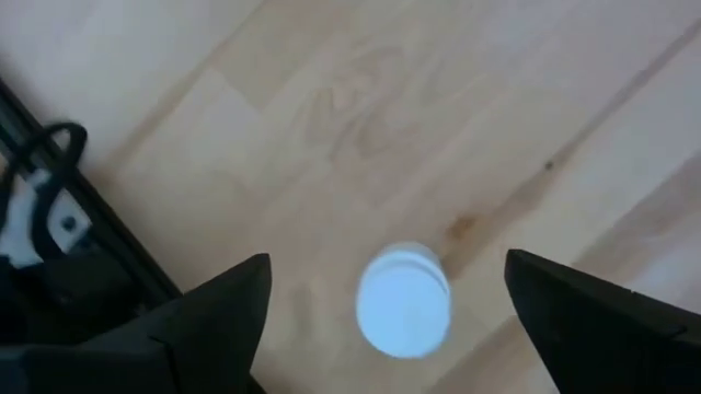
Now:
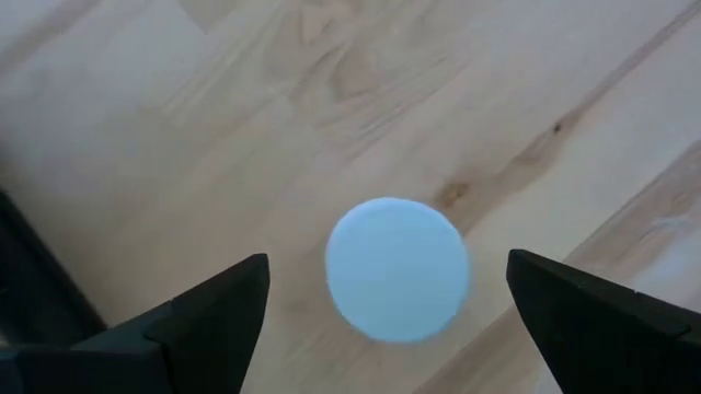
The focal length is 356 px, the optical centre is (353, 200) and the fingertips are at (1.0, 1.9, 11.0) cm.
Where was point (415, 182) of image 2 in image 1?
[430, 220]
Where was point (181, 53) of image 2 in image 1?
[245, 130]
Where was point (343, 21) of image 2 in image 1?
[364, 92]
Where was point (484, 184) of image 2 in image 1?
[488, 216]
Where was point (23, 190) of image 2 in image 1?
[150, 239]
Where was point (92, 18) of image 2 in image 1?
[183, 108]
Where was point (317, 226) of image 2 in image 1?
[352, 262]
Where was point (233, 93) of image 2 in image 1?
[286, 157]
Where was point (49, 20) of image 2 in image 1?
[156, 112]
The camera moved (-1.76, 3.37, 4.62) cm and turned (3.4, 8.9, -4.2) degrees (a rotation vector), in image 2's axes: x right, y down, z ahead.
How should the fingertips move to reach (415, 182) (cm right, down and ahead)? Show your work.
Same point in image 1: (430, 220)
Lens distortion: small
Corrected for the turn = (430, 220) rotated by (-3.4, -8.9, 4.2) degrees = (371, 244)
Shift in y = 244 - 182 = 62 px
Pixels from centre = 244 - 200 = 44 px
Depth = (focal length · move down - pixels from centre · move ahead) / shift = (356 · 3.37 - 44 · 4.62) / 62 = (1199.72 - 203.28) / 62 = 996.44 / 62 = 16.1 cm
Right of the camera = (x - centre x) · depth / focal length = (415 - 353) · 16.1 / 356 = 2.8 cm
Down from the camera = (y - centre y) · depth / focal length = (182 - 200) · 16.1 / 356 = -0.8 cm
From the fingertips = (right, down, depth) - fingertips = (2.8, -0.8, 16.1) - (1.0, 1.9, 11.0) = (1.8, -2.7, 5.1) cm
Would closing now pinch that exact spot? no
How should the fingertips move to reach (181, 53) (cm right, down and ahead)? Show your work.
Same point in image 1: (245, 130)
Lens distortion: small
Corrected for the turn = (245, 130) rotated by (-3.4, -8.9, 4.2) degrees = (188, 138)
Shift in y = 138 - 53 = 85 px
Pixels from centre = 138 - 200 = -62 px
Depth = (focal length · move down - pixels from centre · move ahead) / shift = (356 · 3.37 - (-62) · 4.62) / 85 = (1199.72 - (-286.44)) / 85 = 1486.16 / 85 = 17.5 cm
Right of the camera ≈ -8.6 cm
Down from the camera ≈ -7.4 cm
From the fingertips = (right, down, depth) - fingertips = (-8.6, -7.4, 17.5) - (1.0, 1.9, 11.0) = (-9.6, -9.3, 6.5) cm
Would closing now pinch that exact spot? no
